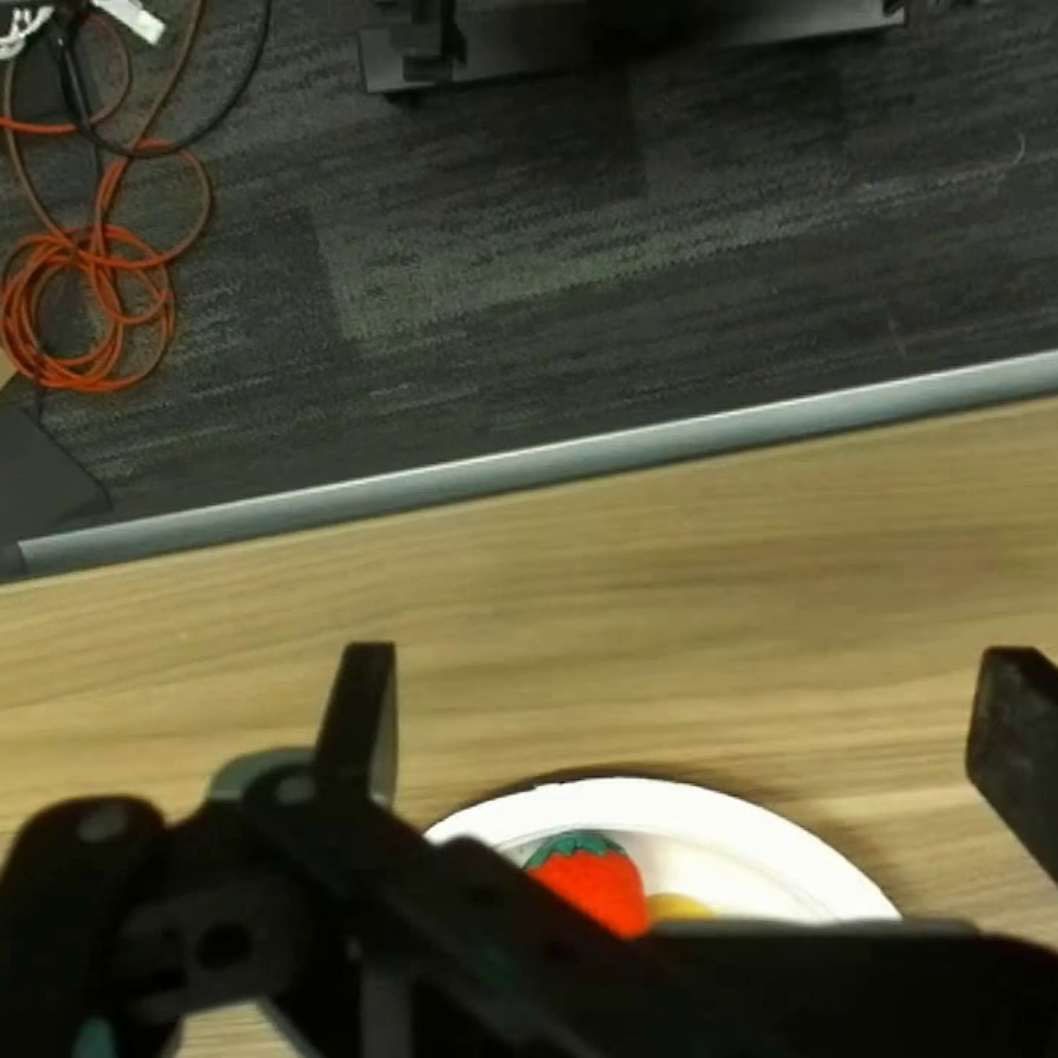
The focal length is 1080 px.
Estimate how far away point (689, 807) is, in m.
0.35
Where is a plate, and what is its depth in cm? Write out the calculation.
Location: (719, 850)
Opposite edges: (500, 796), (886, 898)
Apparent span = √((886 − 500)² + (898 − 796)²) = 399 px
True span ≈ 13.1 cm
Depth = focal length × true span ÷ apparent span = 1080 × 13.1 ÷ 399 = 35.5 cm
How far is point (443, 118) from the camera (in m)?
1.33
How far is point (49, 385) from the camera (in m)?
1.49
